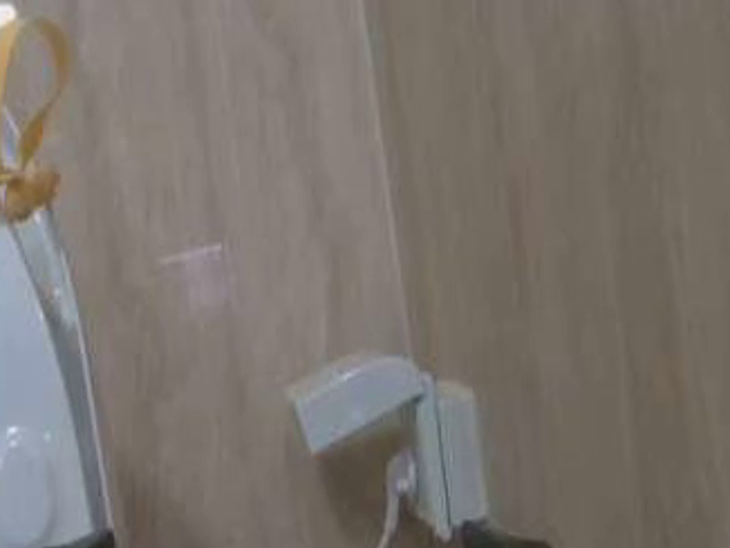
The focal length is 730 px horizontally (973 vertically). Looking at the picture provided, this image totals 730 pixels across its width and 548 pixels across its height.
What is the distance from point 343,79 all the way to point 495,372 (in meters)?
0.290

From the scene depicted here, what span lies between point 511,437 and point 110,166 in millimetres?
424

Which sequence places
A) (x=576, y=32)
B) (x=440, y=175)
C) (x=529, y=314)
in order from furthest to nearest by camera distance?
(x=440, y=175) → (x=529, y=314) → (x=576, y=32)

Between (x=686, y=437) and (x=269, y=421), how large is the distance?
40.3 cm

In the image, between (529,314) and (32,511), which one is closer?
(32,511)

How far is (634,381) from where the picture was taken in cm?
43.1

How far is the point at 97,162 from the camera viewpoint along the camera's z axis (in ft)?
2.290

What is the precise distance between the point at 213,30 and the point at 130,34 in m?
0.084

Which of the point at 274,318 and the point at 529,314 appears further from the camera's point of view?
the point at 274,318

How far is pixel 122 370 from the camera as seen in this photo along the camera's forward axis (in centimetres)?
67.9

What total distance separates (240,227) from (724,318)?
0.464 metres

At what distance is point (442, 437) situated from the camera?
63.8cm

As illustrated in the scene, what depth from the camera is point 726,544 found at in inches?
14.79

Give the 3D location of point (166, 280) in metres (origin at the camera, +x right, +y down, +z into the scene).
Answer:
(-0.197, 0.004, 0.699)

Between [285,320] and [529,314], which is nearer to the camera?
[529,314]

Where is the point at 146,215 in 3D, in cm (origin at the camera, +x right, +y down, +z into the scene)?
(-21.8, -4.4, 70.2)

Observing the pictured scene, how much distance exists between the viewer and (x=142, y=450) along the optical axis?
0.674 m

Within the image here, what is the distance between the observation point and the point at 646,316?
0.417 metres

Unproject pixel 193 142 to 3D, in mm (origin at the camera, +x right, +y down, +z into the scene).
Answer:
(-174, -101, 720)

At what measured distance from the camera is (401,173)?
2.417ft

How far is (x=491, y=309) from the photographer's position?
0.595 metres

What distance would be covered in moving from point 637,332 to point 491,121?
18.6cm

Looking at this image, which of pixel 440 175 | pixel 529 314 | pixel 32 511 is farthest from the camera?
pixel 440 175
